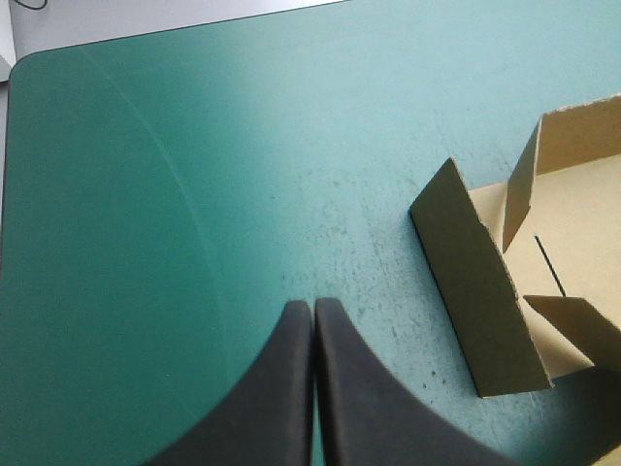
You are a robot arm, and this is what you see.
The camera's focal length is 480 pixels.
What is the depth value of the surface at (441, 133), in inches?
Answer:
20.0 inches
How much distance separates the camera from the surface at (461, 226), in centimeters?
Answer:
37.9 centimeters
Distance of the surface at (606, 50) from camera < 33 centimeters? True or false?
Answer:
False
